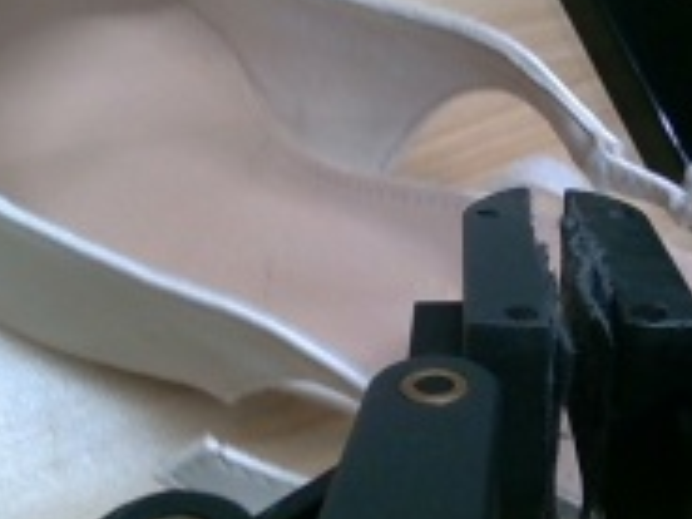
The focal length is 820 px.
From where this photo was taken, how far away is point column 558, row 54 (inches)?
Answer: About 8.8 in.
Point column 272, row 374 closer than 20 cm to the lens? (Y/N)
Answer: Y
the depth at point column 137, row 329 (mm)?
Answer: Its depth is about 157 mm.
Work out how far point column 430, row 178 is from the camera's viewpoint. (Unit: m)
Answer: Roughly 0.200 m from the viewpoint.
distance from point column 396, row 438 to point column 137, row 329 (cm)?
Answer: I'd say 9.8 cm.
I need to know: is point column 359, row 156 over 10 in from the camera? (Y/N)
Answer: N
